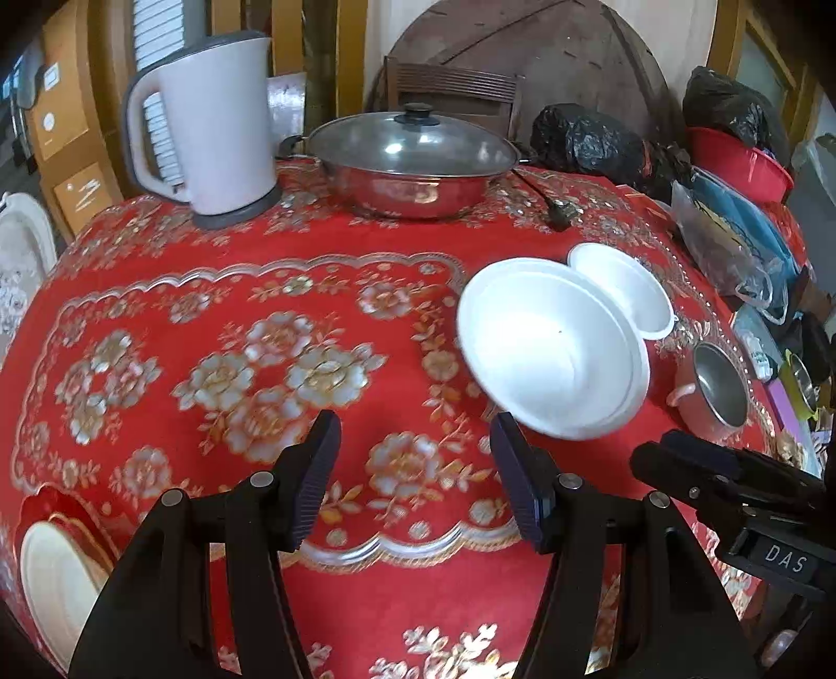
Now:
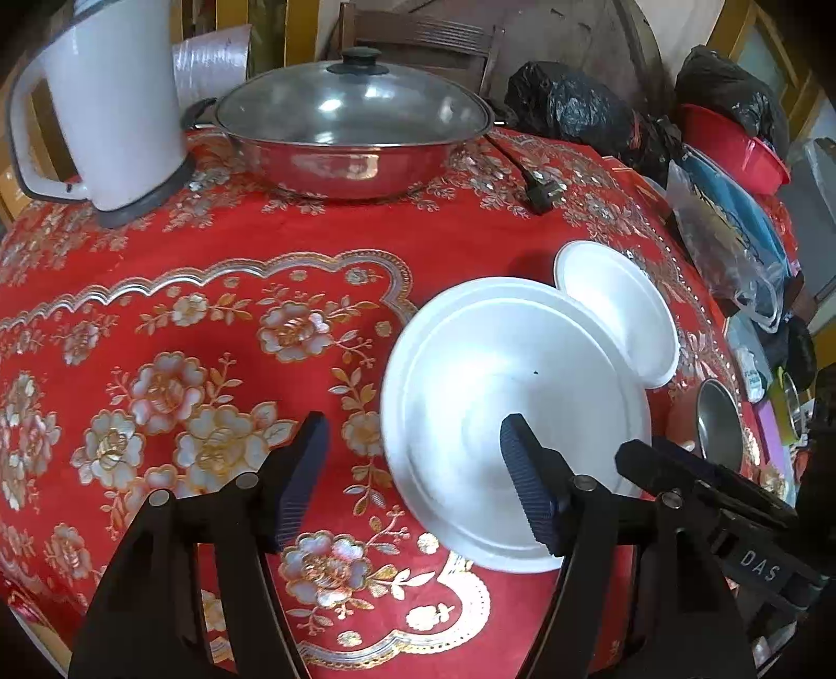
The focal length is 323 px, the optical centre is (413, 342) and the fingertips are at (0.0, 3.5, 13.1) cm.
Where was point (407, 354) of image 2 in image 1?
[465, 312]
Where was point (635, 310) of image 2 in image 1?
[638, 295]
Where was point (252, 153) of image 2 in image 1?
[341, 179]
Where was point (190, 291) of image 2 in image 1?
[296, 273]
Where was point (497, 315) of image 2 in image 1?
[528, 284]
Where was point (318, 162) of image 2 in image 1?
[392, 187]
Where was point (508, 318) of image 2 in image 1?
[536, 288]
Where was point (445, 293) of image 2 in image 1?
[487, 268]
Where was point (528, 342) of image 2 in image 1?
[554, 308]
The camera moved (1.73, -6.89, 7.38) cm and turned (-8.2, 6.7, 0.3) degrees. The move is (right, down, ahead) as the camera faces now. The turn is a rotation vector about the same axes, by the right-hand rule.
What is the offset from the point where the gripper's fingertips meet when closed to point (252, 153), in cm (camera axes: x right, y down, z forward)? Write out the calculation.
In image 1: (341, 179)
Lens distortion: too large to triangulate
Estimated depth: about 19.8 cm
Right of the camera: about -12.6 cm
Down from the camera: about -14.7 cm
From the fingertips = (right, down, depth) - fingertips = (-12.6, -14.7, 19.8) - (0.0, 3.5, 13.1) = (-12.6, -18.2, 6.7) cm
Between the fingers? no
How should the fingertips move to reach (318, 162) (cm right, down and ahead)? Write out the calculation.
In image 1: (392, 187)
Lens distortion: too large to triangulate
Estimated depth: about 19.4 cm
Right of the camera: about -6.7 cm
Down from the camera: about -12.6 cm
From the fingertips = (right, down, depth) - fingertips = (-6.7, -12.6, 19.4) - (0.0, 3.5, 13.1) = (-6.7, -16.1, 6.3) cm
Between the fingers? no
